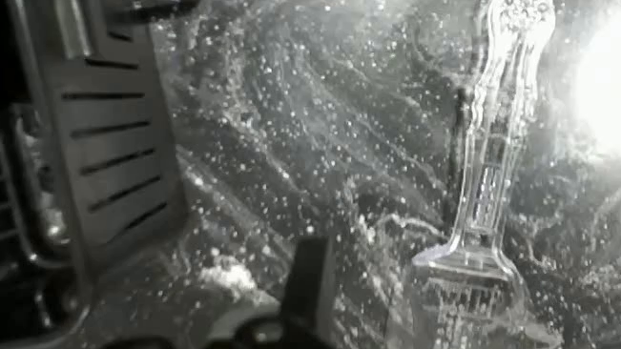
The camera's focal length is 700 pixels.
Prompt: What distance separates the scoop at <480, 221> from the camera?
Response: 0.295 m

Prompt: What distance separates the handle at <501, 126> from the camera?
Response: 0.289 m

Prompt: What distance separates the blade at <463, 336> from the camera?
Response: 0.301 m

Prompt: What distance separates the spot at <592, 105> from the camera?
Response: 0.286 m

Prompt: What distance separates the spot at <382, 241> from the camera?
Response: 0.297 m

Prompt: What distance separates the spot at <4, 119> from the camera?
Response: 0.275 m

